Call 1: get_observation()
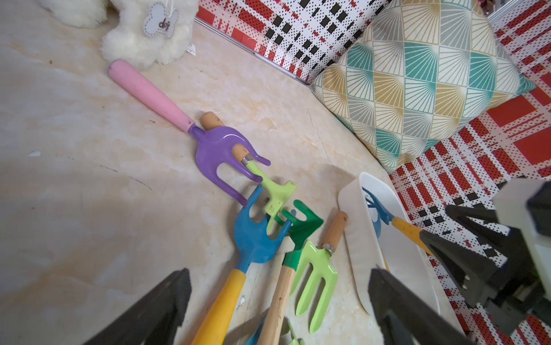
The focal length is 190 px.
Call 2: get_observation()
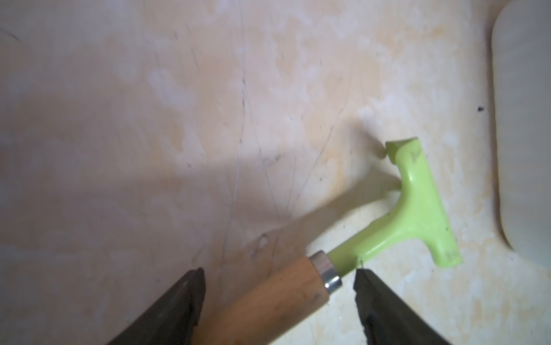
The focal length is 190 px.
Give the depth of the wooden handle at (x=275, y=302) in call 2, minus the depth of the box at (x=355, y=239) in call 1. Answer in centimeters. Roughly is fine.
-25 cm
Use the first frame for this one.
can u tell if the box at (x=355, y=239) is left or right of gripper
Right
